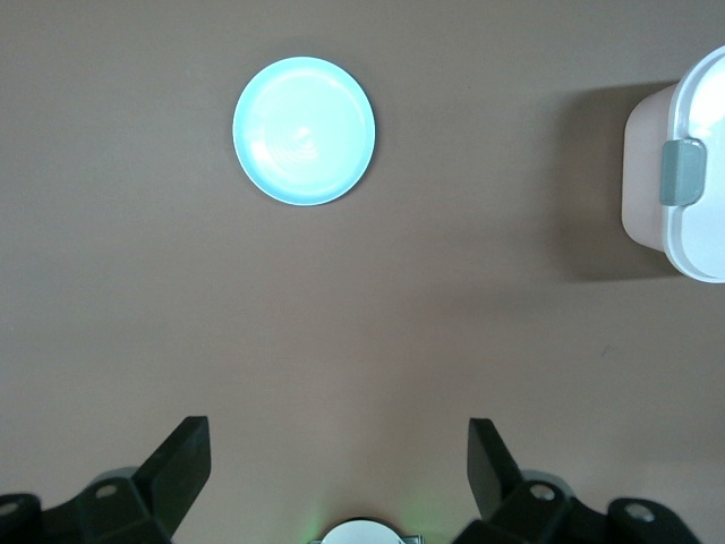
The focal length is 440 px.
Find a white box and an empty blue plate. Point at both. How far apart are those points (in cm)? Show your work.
White box: pixel (693, 227), depth ≈ 44.8 cm
Empty blue plate: pixel (304, 130), depth ≈ 57.7 cm
Difference in the image plane ≈ 44.2 cm
Depth difference = 57.7 − 44.8 = 12.9 cm
Total distance = √(difference in the image plane² + depth difference²) = √(44.2² + 12.9²) = 46.0 cm
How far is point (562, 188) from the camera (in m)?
0.593
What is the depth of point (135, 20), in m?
0.560
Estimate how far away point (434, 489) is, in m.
0.697
